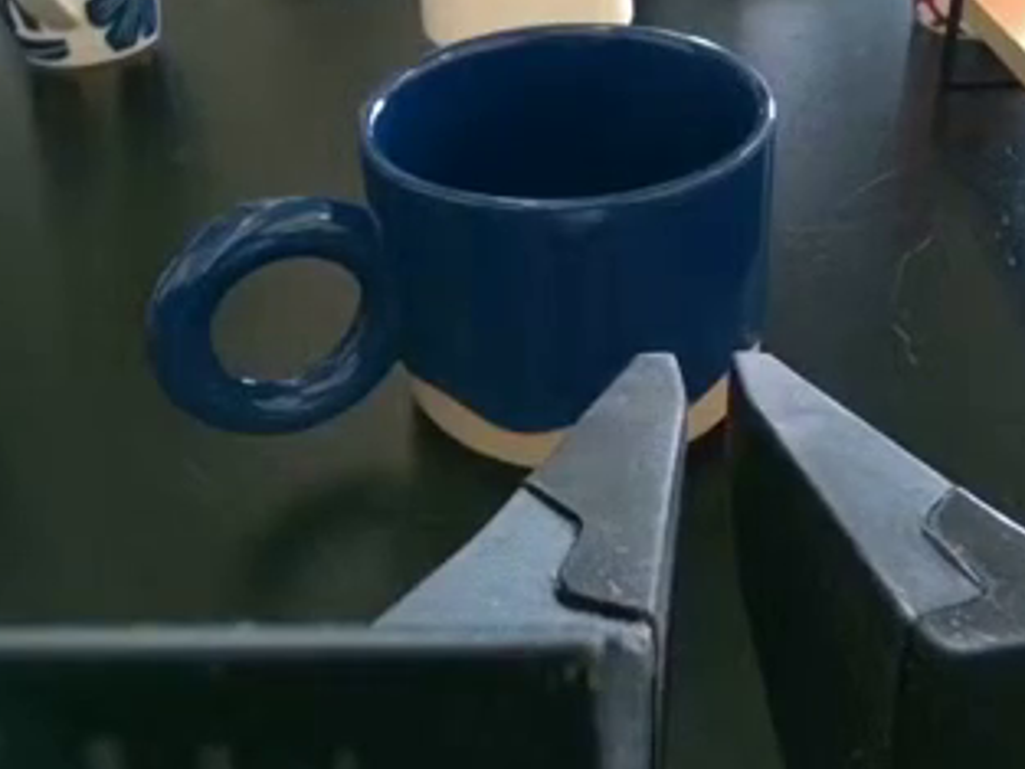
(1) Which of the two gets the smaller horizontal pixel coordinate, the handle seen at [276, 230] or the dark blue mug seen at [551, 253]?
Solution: the handle
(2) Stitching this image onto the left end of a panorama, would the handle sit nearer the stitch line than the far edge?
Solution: no
